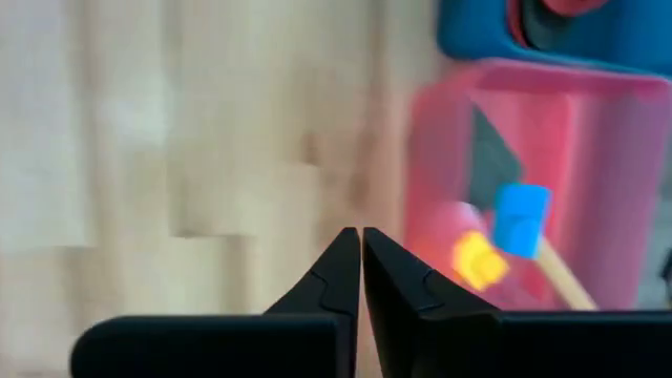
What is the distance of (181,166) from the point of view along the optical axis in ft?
0.65

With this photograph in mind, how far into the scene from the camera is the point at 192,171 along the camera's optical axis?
0.659ft

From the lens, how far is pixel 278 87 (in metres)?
0.21

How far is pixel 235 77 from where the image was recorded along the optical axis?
199mm

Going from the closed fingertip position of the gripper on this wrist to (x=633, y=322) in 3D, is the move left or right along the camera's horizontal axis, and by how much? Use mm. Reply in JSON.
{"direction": "right", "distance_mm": 20}

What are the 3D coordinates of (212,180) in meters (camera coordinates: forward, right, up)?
(0.206, -0.073, 0.004)

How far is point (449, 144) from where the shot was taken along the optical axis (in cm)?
19.9

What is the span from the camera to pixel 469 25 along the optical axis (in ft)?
0.69

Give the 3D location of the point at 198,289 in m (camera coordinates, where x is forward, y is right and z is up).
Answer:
(0.215, -0.086, -0.065)

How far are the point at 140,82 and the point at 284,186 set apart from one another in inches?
3.91

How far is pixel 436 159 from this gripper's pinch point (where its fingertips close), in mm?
123

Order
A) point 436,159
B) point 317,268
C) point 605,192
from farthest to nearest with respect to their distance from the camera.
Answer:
1. point 605,192
2. point 436,159
3. point 317,268

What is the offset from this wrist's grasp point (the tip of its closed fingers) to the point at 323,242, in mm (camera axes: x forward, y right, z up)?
(131, -18, -20)

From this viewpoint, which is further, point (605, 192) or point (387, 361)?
point (605, 192)

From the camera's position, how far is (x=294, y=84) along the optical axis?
8.35 inches

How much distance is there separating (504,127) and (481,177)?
70 mm

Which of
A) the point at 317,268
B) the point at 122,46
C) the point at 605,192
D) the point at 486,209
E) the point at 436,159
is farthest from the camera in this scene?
the point at 605,192

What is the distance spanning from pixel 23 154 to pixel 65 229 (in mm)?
43

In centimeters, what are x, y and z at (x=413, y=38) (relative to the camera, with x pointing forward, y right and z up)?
(23.5, 5.4, 10.2)

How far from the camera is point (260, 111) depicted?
208 millimetres

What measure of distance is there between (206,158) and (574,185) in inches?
12.56

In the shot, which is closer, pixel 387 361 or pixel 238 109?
pixel 387 361

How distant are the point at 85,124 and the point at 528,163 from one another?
0.32 m

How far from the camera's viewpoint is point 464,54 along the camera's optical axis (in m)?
0.23

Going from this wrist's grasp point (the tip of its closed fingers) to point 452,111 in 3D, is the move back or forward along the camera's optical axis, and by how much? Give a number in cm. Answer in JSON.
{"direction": "forward", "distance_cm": 8.4}

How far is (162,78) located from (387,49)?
0.463 ft

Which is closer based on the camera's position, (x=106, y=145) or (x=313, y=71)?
(x=106, y=145)
